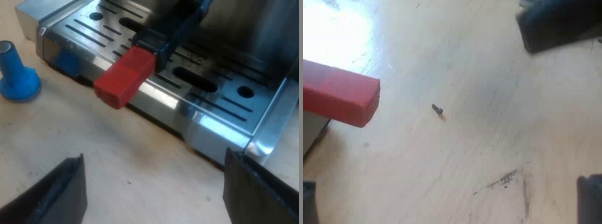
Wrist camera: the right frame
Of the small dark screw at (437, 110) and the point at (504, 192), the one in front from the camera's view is the point at (504, 192).
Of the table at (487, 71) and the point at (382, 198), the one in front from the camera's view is the point at (382, 198).
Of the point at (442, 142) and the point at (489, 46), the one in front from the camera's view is the point at (442, 142).
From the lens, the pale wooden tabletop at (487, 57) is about 484 mm away.
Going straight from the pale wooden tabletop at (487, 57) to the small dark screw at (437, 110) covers 105 mm.
